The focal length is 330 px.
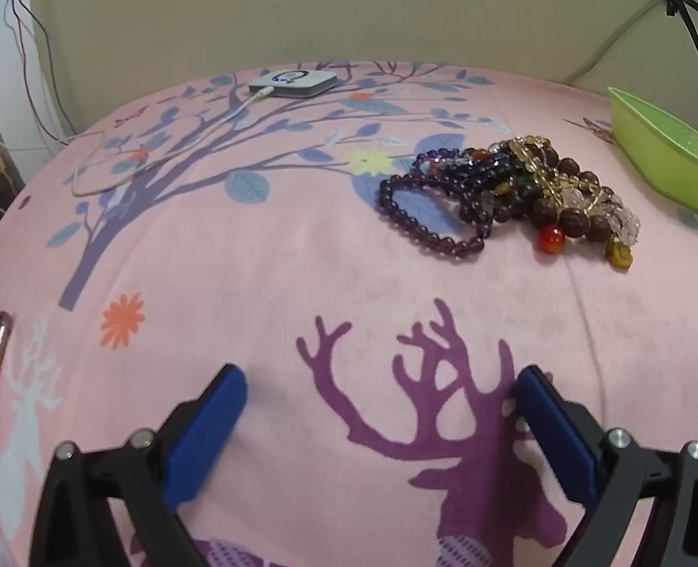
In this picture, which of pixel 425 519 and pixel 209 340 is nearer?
pixel 425 519

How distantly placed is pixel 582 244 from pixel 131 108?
0.605 metres

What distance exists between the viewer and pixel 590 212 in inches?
5.57

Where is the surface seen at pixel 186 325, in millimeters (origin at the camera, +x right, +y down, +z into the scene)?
(-74, 18, 133)

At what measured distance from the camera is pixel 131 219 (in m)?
0.188

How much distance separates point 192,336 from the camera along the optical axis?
13.0 centimetres

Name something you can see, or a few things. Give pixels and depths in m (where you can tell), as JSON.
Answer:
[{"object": "green tray", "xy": [680, 160]}, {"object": "bed", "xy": [321, 265], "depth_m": 0.149}]

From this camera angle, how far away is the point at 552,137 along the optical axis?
23.0cm

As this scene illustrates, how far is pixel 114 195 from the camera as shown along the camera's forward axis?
21.1 cm

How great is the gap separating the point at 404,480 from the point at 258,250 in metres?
0.121

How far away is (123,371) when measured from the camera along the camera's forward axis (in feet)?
0.392

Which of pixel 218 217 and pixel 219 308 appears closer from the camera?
pixel 219 308

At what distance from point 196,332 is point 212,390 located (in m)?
0.048

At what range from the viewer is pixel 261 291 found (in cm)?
14.2

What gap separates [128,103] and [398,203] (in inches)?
21.79

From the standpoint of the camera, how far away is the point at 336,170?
0.196 metres

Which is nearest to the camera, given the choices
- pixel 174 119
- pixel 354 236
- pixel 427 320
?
pixel 427 320

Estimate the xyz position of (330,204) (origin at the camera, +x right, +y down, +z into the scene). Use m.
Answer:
(-0.011, -0.043, 0.175)
